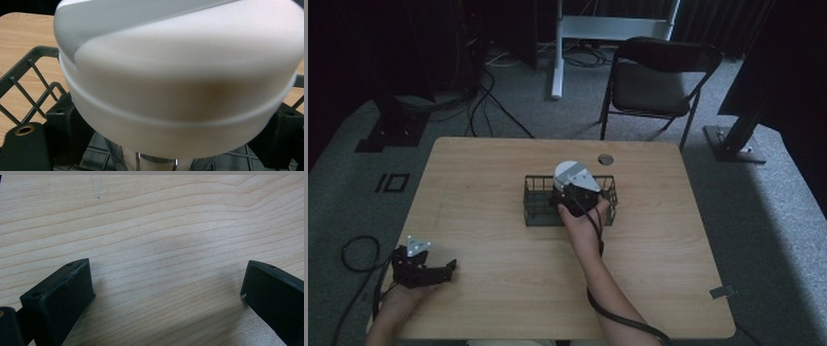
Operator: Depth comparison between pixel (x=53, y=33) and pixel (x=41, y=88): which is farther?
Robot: pixel (x=53, y=33)
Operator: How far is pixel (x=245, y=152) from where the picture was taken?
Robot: 167 millimeters
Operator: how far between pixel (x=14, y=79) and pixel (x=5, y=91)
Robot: 10 millimeters
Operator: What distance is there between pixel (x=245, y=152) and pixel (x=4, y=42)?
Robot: 434 millimeters
